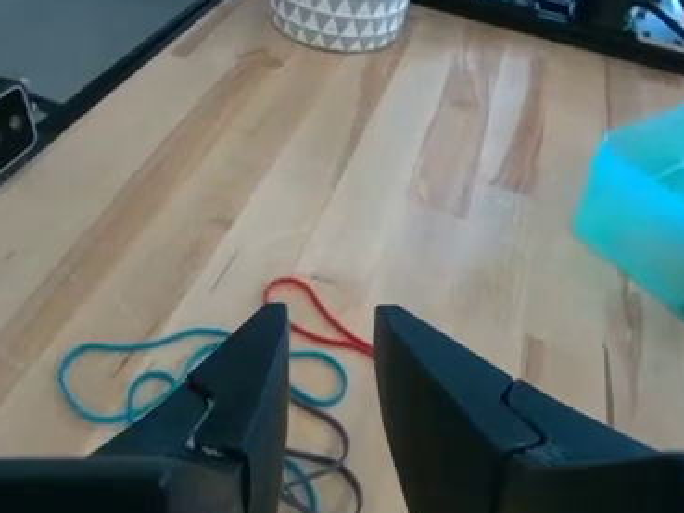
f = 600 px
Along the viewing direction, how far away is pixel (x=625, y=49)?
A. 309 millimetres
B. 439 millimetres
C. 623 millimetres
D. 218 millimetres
C.
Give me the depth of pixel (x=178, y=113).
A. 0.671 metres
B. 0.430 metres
B.
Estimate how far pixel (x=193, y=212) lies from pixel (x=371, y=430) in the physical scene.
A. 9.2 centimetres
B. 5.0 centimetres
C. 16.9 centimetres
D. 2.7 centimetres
C.
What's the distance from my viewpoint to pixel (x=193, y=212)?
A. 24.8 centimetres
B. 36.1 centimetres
B.
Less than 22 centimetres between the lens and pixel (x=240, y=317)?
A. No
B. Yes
A.
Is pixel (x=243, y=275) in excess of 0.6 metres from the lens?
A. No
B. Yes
A.
